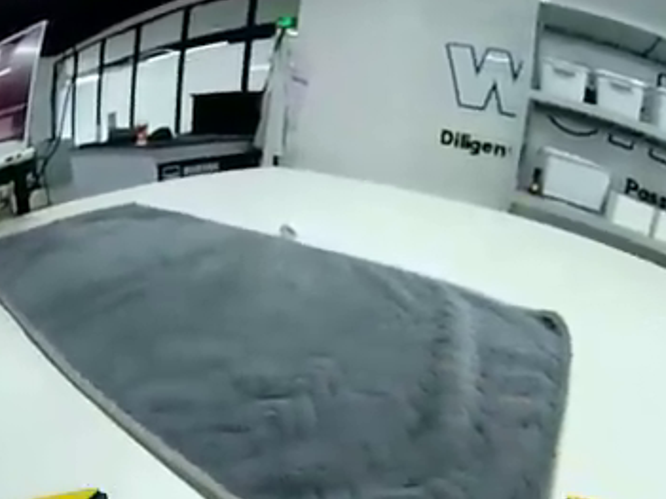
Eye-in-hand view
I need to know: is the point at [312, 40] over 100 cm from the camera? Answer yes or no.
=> yes
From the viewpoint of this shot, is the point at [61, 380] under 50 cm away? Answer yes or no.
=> yes
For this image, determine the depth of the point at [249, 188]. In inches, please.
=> 35.4 in
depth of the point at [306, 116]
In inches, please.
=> 114.3 in
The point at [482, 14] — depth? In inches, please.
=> 90.1 in
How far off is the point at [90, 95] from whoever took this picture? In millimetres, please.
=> 5077 mm
